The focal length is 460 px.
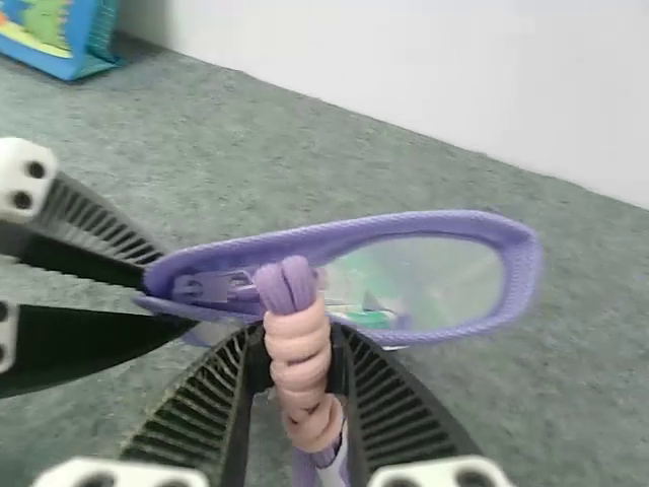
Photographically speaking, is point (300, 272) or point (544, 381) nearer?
point (300, 272)

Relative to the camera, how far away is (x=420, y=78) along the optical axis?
51.5 cm

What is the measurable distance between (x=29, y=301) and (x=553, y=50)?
0.500 meters

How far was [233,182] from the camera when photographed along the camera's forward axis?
0.441 meters

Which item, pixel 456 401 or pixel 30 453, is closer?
pixel 30 453

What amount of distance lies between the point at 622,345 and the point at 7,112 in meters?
0.618

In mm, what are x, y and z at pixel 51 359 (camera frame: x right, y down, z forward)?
(-77, 31, 124)

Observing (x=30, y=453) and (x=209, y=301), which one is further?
(x=30, y=453)

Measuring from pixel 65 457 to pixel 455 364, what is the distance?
9.91 inches

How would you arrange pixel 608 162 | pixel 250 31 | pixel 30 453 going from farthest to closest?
pixel 250 31, pixel 608 162, pixel 30 453

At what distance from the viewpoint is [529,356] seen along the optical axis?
0.344 m

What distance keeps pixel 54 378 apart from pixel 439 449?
0.104m

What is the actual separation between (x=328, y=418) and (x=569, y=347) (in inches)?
11.87

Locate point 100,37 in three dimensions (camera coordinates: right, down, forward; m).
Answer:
(-0.268, -0.237, 0.525)

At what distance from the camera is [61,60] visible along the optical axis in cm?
51.8

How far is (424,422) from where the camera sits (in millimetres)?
86

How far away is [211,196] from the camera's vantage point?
1.387 ft

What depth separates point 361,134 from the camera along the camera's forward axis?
53.3 centimetres

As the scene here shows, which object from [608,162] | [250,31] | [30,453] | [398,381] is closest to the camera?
[398,381]

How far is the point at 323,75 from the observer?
0.558m

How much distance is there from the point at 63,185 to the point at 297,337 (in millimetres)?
91

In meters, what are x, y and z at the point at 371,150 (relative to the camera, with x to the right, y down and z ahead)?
(0.042, -0.105, 0.513)

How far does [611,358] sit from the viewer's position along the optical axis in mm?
353
